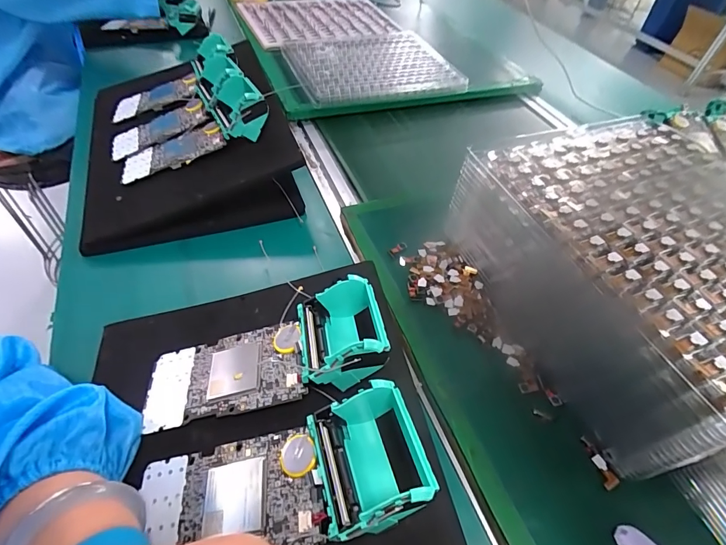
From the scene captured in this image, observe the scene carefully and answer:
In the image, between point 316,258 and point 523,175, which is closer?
point 523,175

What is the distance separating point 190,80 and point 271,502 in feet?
1.847

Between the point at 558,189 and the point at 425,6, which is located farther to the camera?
the point at 425,6

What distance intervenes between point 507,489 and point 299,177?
0.444 m

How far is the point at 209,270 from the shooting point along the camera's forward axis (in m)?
0.452

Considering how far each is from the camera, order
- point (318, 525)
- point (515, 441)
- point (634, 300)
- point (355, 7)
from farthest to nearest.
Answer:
point (355, 7) → point (515, 441) → point (634, 300) → point (318, 525)

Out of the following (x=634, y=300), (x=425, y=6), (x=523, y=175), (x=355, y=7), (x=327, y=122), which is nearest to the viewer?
(x=634, y=300)

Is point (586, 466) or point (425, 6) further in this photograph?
point (425, 6)

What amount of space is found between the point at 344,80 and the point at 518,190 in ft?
1.494

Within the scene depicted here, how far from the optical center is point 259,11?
888mm

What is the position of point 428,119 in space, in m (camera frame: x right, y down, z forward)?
(0.113, -0.263, 0.673)

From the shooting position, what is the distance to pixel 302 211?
1.605 ft

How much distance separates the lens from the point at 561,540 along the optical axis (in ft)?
0.902

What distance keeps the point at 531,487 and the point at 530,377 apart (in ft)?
0.286

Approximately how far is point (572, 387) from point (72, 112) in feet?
3.532

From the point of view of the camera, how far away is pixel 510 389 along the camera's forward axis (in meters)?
0.332

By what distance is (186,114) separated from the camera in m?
0.518

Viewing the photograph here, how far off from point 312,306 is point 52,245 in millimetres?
1333

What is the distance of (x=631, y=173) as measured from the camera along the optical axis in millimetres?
358

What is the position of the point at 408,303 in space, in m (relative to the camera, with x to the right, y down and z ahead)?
(0.046, 0.031, 0.392)

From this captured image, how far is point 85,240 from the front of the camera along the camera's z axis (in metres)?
0.418

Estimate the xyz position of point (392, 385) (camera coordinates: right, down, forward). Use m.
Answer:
(0.018, 0.069, 0.241)

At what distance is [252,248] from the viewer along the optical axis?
45.8 centimetres
